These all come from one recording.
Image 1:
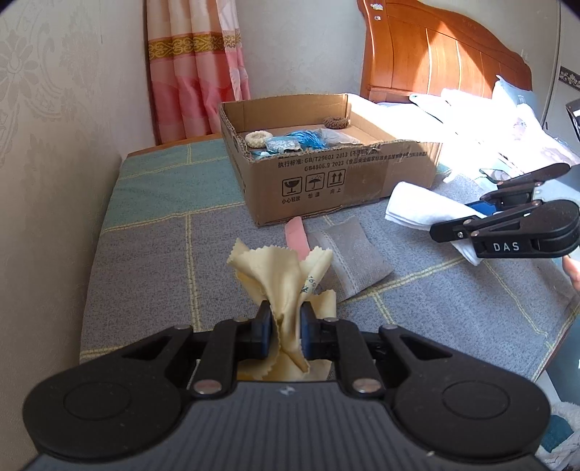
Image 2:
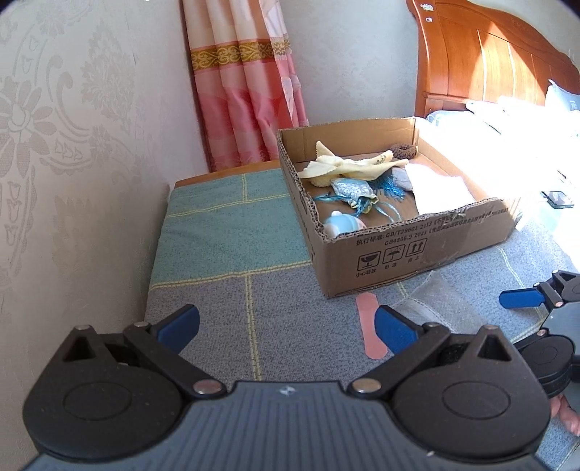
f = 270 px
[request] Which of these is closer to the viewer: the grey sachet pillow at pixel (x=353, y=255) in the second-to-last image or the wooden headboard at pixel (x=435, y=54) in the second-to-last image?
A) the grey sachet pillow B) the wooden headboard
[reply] A
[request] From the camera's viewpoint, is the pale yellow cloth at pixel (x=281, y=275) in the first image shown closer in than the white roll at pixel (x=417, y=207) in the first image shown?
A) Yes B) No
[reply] A
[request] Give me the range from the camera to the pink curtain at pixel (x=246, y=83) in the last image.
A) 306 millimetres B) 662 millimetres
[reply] B
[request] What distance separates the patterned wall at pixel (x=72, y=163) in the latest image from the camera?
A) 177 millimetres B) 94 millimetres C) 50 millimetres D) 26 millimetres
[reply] A
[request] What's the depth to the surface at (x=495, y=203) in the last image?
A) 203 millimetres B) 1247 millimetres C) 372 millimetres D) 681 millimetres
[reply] A
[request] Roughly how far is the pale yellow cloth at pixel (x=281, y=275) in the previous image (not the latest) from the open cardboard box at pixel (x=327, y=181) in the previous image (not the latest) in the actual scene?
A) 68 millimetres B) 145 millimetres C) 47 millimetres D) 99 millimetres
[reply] B
